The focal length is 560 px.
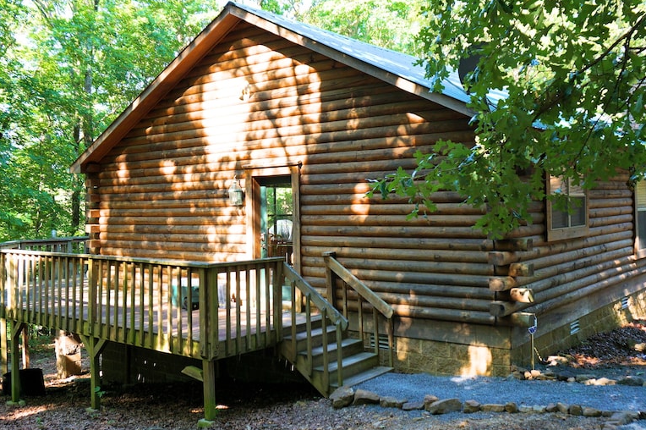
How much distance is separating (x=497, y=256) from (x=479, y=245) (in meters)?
0.27

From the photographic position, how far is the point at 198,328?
750 cm

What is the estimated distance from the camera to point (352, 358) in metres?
7.92

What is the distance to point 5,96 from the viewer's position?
15.9 metres

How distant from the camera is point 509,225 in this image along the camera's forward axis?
4773 mm

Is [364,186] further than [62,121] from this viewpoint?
No

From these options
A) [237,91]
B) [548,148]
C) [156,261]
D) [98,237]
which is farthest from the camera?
[98,237]

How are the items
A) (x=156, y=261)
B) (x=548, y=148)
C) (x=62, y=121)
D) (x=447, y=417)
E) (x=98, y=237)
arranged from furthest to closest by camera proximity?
(x=62, y=121)
(x=98, y=237)
(x=156, y=261)
(x=447, y=417)
(x=548, y=148)

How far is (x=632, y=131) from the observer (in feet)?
13.6

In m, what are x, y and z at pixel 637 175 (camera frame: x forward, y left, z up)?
(5.06, -2.83, 0.36)

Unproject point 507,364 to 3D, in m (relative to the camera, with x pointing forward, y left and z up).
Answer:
(7.42, -2.43, -1.96)

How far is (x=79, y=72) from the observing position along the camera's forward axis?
63.8ft

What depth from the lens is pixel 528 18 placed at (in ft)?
12.8

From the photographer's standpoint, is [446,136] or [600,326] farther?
[600,326]

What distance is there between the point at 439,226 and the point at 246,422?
11.8ft

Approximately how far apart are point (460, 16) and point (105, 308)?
661cm

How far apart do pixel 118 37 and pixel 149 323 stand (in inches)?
614

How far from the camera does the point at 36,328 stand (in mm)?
21202

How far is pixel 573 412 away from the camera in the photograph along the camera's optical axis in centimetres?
553

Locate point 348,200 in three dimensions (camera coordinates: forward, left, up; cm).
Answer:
(856, -39, 23)

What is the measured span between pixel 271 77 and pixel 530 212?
465 cm

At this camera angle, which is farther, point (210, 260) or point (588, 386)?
point (210, 260)

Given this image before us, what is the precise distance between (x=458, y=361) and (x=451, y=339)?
307mm
